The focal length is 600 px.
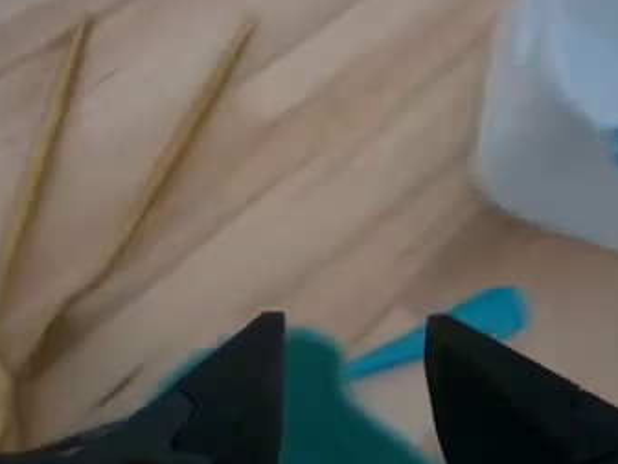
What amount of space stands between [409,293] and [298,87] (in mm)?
104

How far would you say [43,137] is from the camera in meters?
0.236

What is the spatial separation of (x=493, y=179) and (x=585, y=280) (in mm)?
60

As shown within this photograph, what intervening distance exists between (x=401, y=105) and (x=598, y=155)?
0.317 ft

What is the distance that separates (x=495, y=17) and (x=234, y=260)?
18.9 cm

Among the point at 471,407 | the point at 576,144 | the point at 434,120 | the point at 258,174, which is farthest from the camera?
the point at 434,120

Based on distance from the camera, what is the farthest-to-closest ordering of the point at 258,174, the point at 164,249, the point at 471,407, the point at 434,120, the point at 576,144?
1. the point at 434,120
2. the point at 258,174
3. the point at 164,249
4. the point at 576,144
5. the point at 471,407

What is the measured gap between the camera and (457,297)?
242mm

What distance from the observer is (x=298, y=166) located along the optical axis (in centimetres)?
25.3

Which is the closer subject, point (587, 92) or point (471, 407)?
point (471, 407)

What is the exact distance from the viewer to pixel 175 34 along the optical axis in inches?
10.54

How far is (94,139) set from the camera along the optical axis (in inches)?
9.47

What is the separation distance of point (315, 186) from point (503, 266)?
8.6 cm

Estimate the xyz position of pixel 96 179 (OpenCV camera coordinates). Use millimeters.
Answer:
(-83, -21, 234)

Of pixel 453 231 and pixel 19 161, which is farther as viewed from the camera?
pixel 453 231

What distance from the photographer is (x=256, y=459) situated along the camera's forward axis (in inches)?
3.02

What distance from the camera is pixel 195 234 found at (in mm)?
233

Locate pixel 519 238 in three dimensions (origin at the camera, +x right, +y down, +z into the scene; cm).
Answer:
(9.1, 0.3, 25.8)

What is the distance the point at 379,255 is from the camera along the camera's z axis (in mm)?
243

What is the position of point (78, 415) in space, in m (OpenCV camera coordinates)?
(-0.078, 0.062, 0.200)

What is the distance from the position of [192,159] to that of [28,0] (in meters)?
0.104

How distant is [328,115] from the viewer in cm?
26.6
